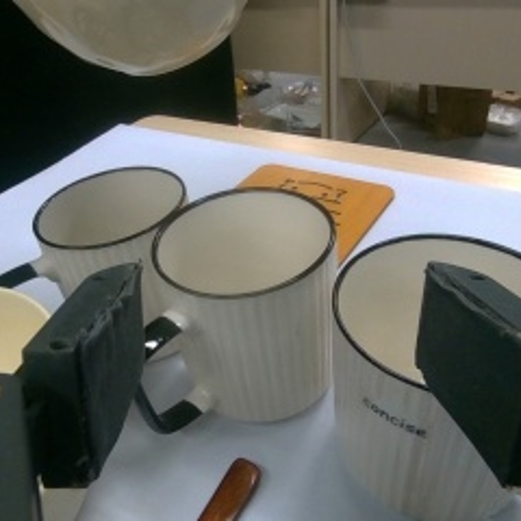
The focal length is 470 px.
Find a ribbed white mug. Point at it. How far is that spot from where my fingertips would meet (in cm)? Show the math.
Where the fingertips would meet: at (275, 297), depth: about 11.2 cm
Ribbed white mug: at (244, 248), depth: about 26.9 cm
Forward = object depth - fingertip depth = 26.9 - 11.2 = 15.7 cm
Right of the fingertips: about -0.5 cm
Down from the fingertips: about -1.6 cm
Total distance = sqrt(forward^2 + right^2 + down^2) = sqrt(15.7^2 + (-0.5)^2 + (-1.6)^2) = 15.8 cm
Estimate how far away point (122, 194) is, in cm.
30.6
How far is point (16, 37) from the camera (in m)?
1.122
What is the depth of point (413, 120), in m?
2.131
